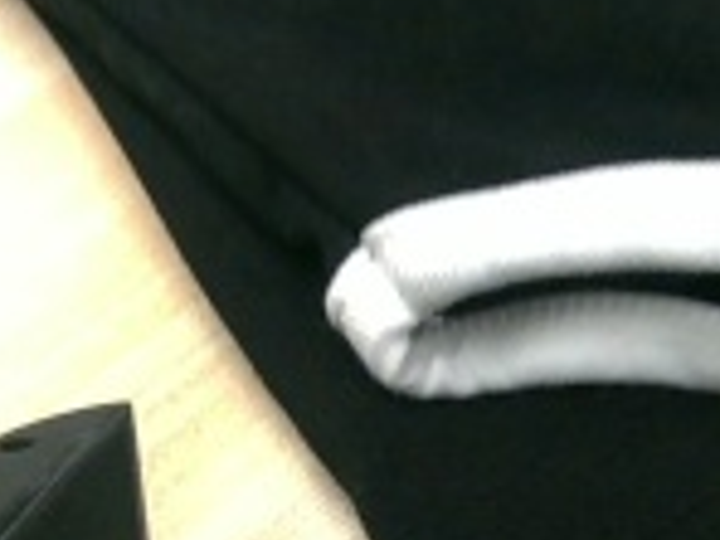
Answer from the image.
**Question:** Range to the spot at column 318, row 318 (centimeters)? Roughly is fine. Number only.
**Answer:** 12

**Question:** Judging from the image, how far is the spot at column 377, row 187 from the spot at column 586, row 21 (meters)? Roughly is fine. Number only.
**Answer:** 0.04

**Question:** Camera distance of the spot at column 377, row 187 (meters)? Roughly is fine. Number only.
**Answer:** 0.13

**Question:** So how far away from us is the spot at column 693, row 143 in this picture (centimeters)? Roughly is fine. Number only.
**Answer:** 13

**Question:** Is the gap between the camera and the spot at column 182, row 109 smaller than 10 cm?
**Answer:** No.

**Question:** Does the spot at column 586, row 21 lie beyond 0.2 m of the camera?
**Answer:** No.

